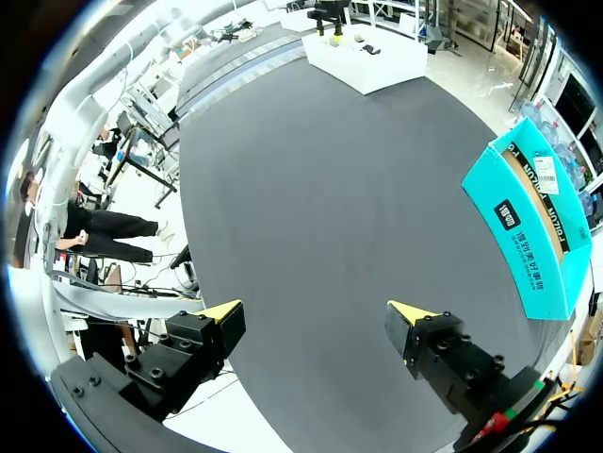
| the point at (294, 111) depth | 53.5 cm |
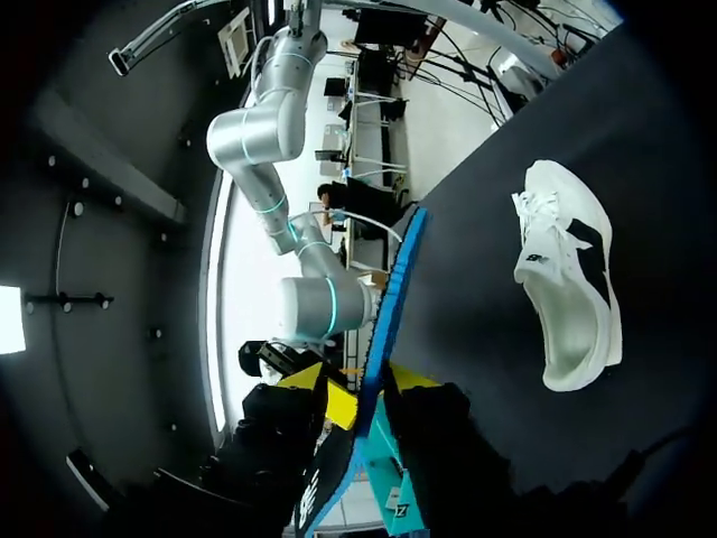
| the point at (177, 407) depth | 228.9 cm |
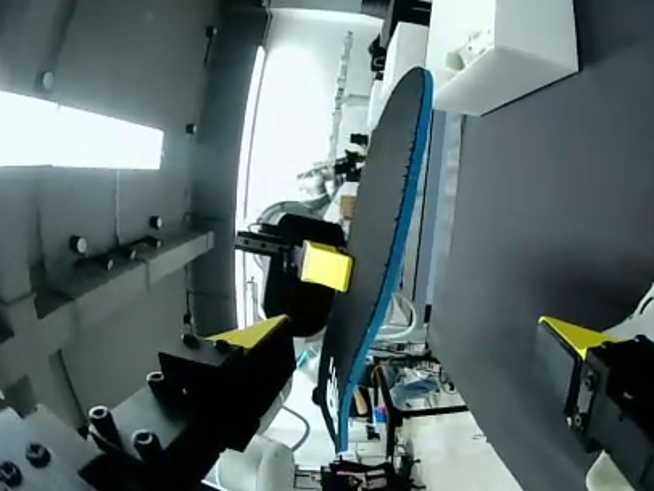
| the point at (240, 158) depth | 469.9 cm |
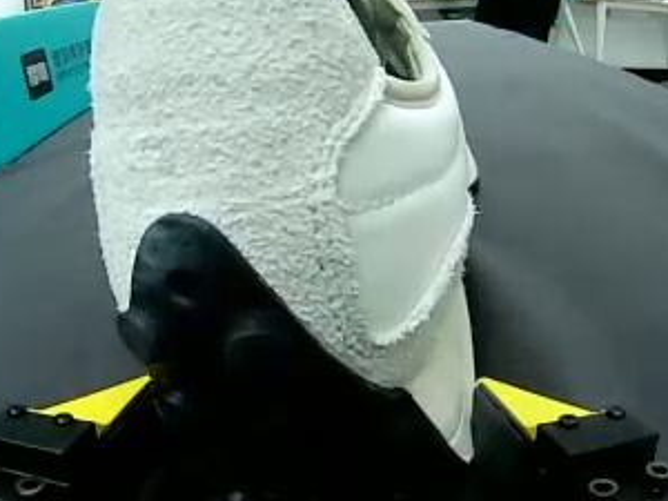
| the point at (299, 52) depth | 7.1 cm |
